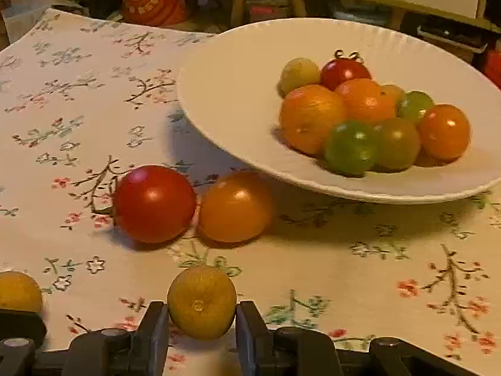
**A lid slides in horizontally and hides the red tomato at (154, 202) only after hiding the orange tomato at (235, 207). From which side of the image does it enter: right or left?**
right

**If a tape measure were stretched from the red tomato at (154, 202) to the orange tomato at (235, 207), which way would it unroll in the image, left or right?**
right

